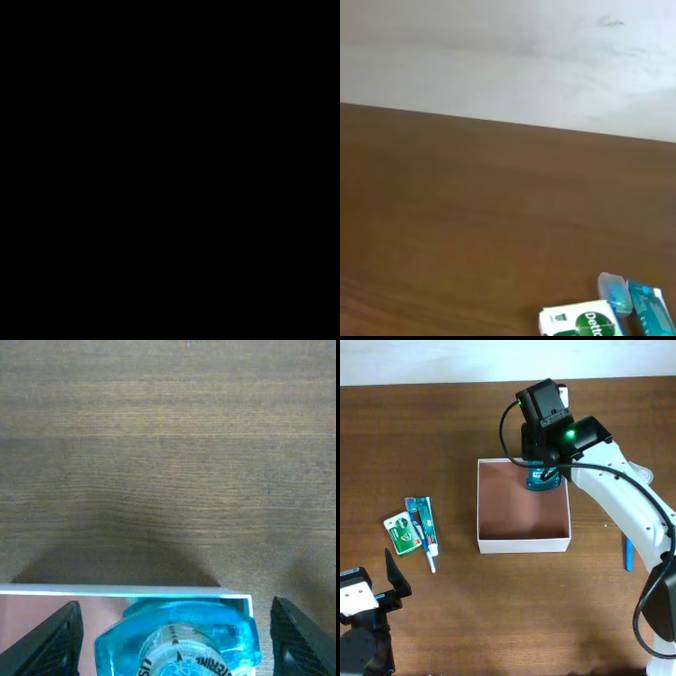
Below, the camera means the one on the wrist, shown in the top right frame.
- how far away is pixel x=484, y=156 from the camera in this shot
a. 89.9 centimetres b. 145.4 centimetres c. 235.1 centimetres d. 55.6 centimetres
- d
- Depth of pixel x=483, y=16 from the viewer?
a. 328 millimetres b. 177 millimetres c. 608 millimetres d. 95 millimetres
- c
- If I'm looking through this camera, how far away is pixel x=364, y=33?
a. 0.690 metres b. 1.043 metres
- a
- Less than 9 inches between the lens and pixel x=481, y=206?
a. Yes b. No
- b
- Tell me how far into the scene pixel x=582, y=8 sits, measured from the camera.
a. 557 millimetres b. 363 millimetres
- a
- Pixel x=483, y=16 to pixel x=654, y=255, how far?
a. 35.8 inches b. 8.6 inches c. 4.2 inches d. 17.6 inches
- d
